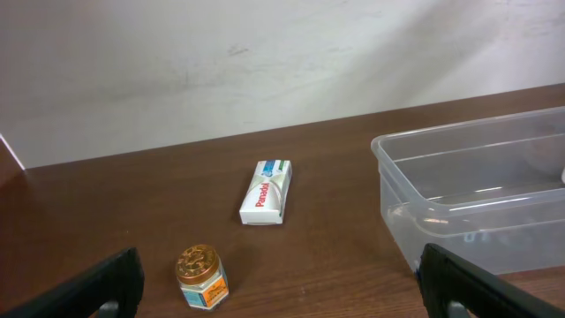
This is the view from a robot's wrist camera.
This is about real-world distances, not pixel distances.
> Find the distance between the spot at pixel (403,147) and the spot at pixel (498,284).
about 10.3 inches
> I'm wondering how far the spot at pixel (517,268) is from the spot at pixel (180,225).
about 14.6 inches
> Which one is deeper in the image, the spot at pixel (180,225) or the spot at pixel (293,254)?
the spot at pixel (180,225)
> As seen in the photo, which lies farther from the camera: the spot at pixel (517,268) or the spot at pixel (280,141)?
the spot at pixel (280,141)
> What distance separates the spot at pixel (549,142) from the camera?
about 12.9 inches
> Check the photo: how much farther is the spot at pixel (403,147) than the spot at pixel (498,284)?
about 9.7 inches
